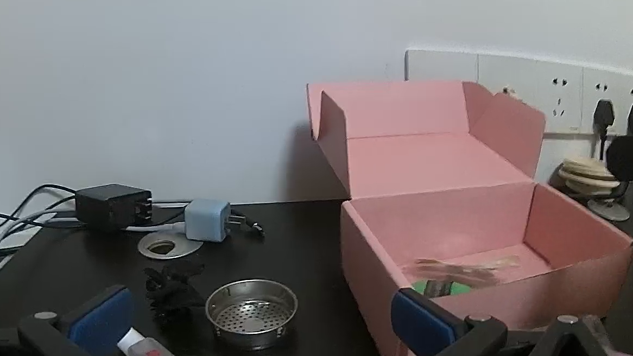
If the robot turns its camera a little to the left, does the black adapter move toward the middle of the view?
Yes
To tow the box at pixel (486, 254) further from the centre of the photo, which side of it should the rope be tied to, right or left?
Right
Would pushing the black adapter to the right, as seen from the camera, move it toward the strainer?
Yes
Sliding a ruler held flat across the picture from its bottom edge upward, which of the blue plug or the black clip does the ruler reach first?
The black clip
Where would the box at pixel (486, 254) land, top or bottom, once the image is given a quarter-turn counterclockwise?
Top
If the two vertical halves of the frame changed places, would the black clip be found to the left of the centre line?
No
